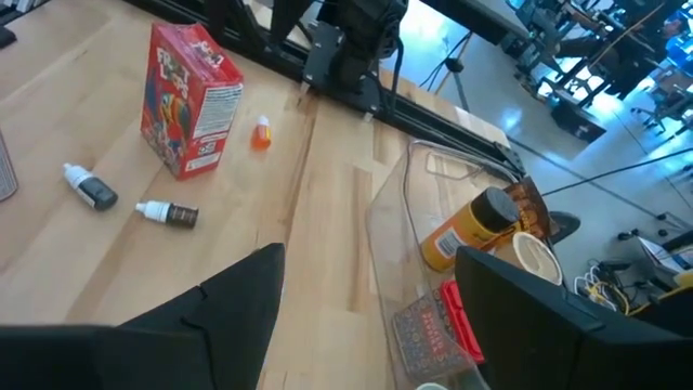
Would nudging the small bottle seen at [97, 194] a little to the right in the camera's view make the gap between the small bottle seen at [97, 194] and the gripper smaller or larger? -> Smaller
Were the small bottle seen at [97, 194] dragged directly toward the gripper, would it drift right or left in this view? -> Right
